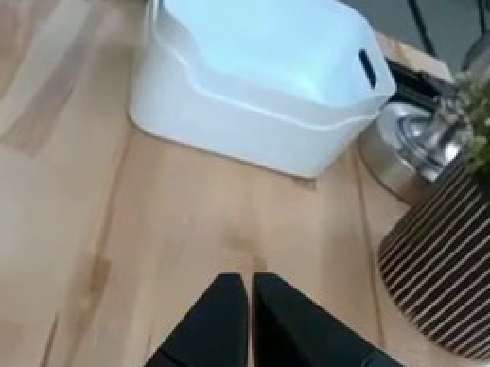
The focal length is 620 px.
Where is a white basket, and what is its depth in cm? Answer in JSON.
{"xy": [263, 84], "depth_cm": 45.1}
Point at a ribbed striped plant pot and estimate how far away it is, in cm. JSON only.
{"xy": [481, 288], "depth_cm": 41.6}
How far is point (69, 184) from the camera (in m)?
0.42
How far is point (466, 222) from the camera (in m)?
0.41
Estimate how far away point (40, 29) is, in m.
0.53
